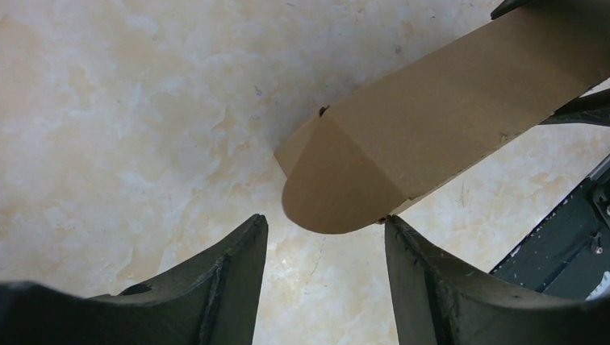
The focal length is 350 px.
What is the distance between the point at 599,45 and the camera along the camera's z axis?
6.26 inches

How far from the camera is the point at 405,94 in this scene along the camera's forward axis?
15.1 centimetres

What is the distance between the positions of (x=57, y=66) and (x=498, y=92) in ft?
1.081

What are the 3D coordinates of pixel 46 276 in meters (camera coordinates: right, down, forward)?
(-0.212, 0.086, 0.294)

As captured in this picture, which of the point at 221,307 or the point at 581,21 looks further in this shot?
the point at 581,21

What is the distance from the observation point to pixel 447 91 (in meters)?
0.151

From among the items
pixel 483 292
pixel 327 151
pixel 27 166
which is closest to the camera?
pixel 483 292

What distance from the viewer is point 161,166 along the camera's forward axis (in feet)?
1.032

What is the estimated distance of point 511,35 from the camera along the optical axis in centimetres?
16.7

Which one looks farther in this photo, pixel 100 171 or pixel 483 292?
pixel 100 171

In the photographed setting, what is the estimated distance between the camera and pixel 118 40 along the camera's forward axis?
309mm

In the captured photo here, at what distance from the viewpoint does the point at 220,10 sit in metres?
0.328

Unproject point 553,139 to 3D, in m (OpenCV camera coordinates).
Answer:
(0.305, -0.041, 0.408)

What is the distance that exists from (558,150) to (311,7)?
0.341m

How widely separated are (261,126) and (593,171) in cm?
42.1

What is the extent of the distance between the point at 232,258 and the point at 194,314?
0.029 metres

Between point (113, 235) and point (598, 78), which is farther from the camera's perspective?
point (113, 235)

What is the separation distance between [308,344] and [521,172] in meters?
0.311

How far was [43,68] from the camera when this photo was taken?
11.68 inches

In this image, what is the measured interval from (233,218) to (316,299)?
115 millimetres

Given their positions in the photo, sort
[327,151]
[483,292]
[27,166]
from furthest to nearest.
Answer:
[27,166]
[327,151]
[483,292]

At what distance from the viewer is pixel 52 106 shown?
29.7 cm

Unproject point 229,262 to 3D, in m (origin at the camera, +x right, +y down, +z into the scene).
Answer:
(-0.020, 0.024, 0.095)
